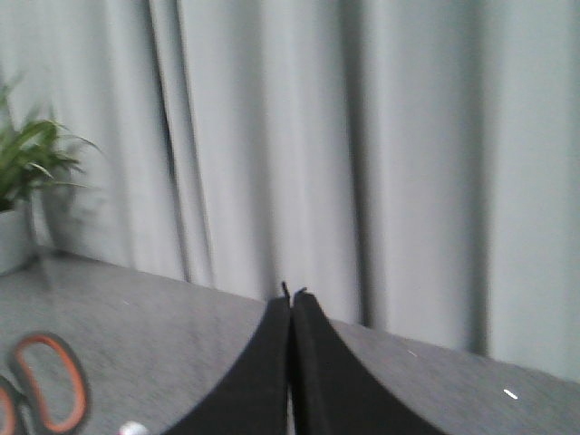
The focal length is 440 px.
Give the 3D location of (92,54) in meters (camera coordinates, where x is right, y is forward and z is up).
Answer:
(-0.354, 0.790, 0.270)

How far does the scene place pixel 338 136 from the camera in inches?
21.45

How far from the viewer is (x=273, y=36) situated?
0.556 m

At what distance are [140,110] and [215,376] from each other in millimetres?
450

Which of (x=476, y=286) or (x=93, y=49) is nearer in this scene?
(x=476, y=286)

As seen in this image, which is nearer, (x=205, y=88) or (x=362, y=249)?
(x=362, y=249)

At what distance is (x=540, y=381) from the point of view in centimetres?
44.2

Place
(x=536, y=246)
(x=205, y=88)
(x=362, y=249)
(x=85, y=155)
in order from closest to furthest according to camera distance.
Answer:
(x=536, y=246), (x=362, y=249), (x=205, y=88), (x=85, y=155)

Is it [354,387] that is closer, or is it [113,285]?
[354,387]

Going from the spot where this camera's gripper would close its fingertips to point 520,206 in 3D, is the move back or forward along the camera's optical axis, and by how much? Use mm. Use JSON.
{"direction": "forward", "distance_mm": 318}

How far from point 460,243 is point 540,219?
0.095 metres

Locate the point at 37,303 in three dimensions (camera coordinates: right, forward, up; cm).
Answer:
(-43.5, 76.1, -16.1)

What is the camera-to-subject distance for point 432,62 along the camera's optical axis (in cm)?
46.2

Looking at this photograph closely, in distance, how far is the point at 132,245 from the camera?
88.2 cm

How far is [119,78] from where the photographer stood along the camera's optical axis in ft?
2.440

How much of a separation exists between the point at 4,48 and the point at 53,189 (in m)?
0.307

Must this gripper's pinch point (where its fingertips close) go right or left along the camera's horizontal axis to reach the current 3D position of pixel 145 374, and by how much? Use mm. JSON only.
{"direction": "left", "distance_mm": 173}

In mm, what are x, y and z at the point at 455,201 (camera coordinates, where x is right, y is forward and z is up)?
(179, 493, 7)

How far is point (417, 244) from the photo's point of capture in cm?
51.4

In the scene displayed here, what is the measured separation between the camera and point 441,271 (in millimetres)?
513

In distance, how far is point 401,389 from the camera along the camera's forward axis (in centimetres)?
45.2

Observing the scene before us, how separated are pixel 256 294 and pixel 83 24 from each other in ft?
1.811

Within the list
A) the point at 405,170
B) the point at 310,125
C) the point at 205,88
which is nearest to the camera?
the point at 405,170

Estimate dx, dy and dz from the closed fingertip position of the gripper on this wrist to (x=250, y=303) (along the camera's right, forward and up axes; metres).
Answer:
(-0.066, 0.557, -0.112)

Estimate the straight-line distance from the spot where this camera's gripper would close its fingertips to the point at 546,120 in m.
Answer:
0.376

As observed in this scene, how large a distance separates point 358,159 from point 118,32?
1.459 ft

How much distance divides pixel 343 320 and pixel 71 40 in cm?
67.5
